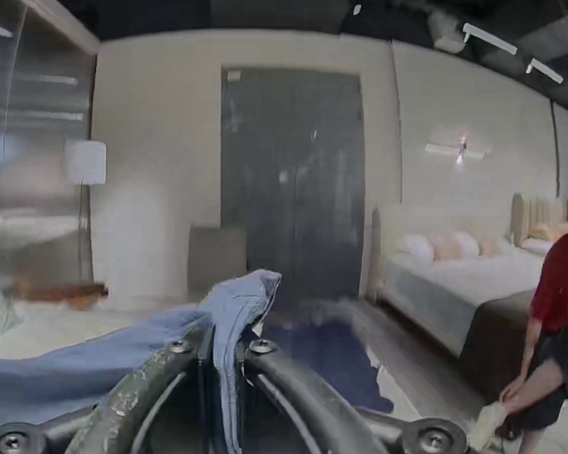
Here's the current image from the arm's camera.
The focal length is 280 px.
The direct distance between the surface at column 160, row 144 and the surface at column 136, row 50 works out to 1.12 m.
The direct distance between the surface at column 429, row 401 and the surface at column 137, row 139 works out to 3.06 m.
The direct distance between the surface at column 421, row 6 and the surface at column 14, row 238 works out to 3.82 m.
